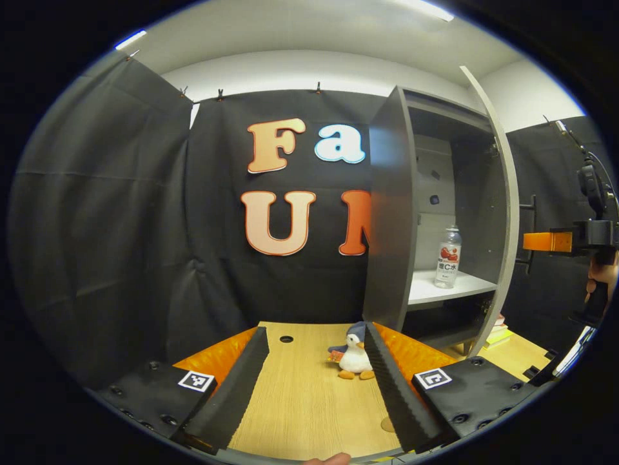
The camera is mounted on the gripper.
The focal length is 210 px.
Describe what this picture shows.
A fisheye view shows a gripper's two jaws over a wooden table with a plush toy on it, beside an open grey cabinet holding a bottle, with large letters on a black cloth behind.
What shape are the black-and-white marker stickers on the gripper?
Square.
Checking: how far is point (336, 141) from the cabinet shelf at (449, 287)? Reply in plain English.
The distance from point (336, 141) to the cabinet shelf at (449, 287) is 0.835 m.
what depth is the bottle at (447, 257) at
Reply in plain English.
The distance between the lens and the bottle at (447, 257) is 0.479 m.
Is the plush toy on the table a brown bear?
No, it's a penguin.
